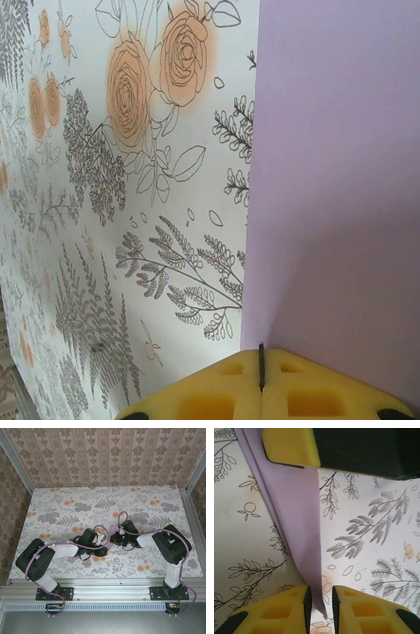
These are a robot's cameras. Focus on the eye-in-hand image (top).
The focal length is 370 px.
end effector line-up move for the paper plane @ 359,189:
0.7 in to the right, then 1.9 in up
